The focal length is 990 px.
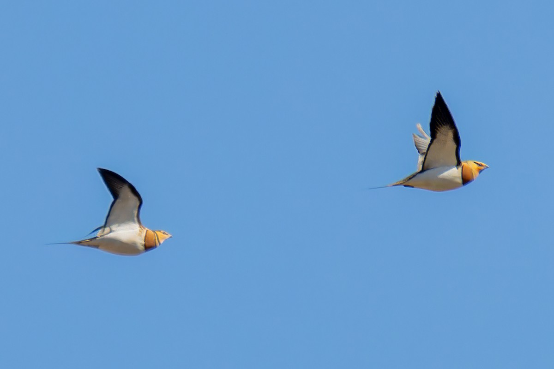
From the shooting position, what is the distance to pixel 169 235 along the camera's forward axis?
24594 millimetres

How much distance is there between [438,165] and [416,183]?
2.63 feet

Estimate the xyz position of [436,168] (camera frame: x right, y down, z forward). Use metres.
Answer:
(4.04, -0.42, 25.27)

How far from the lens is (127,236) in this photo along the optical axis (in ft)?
77.2

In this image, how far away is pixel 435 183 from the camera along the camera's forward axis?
82.4ft

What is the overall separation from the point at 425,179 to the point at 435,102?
214 cm

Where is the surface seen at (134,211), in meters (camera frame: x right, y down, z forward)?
(-3.39, 0.63, 23.67)

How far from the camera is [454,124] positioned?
955 inches

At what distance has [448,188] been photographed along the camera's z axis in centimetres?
2539

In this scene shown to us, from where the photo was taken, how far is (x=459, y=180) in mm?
25312

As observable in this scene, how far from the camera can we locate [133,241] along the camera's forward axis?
77.5ft

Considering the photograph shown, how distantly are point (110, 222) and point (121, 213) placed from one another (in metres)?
0.33

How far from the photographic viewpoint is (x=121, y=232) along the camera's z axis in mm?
23578

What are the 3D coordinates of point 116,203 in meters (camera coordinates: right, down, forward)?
(-3.79, 0.44, 23.41)

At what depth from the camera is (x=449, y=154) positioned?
25.1 metres
